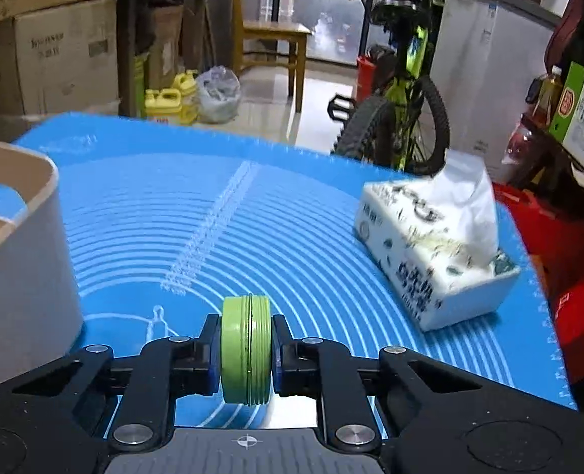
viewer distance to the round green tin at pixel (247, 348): 11.6 cm
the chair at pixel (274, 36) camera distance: 165.4 cm
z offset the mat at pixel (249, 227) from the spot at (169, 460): 29.2 cm
